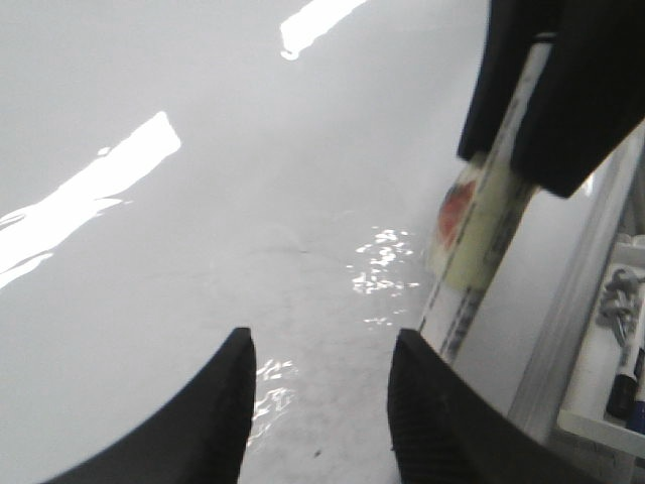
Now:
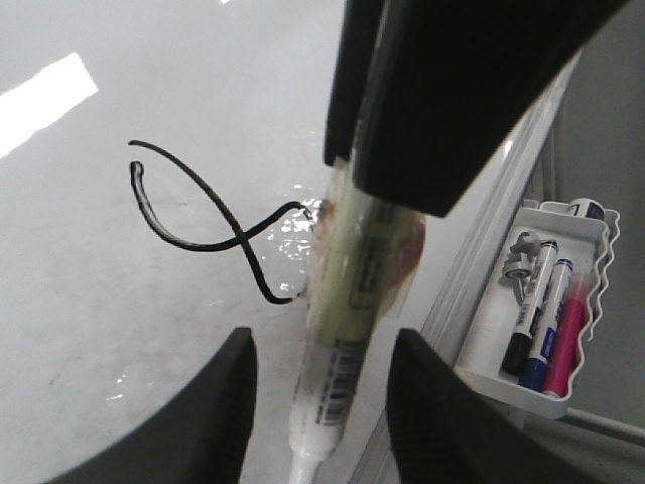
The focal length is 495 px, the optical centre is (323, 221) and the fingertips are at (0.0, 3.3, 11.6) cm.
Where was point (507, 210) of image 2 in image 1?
[601, 248]
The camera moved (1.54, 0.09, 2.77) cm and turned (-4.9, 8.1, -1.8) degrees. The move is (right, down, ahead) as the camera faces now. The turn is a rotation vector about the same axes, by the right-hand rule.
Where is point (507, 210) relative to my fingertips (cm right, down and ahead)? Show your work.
Match in image 1: (601, 248)
Lens distortion: small
Without the rotation = (601, 248) rotated by (4.9, -8.1, 1.8) degrees = (515, 212)
Disparity in x = 515 - 507 = 8 px, too small to triangulate
Estimated depth ≈ 30.2 cm
Right of the camera = (x - centre x) * depth / focal length = (507 - 323) * 30.2 / 495 = 11.2 cm
Down from the camera = (y - centre y) * depth / focal length = (210 - 221) * 30.2 / 495 = -0.7 cm
Offset = (right, down, depth) - fingertips = (11.2, -0.7, 30.2) - (0.0, 3.3, 11.6) = (11.2, -4.0, 18.6) cm
Is that point where the fingertips would close? no
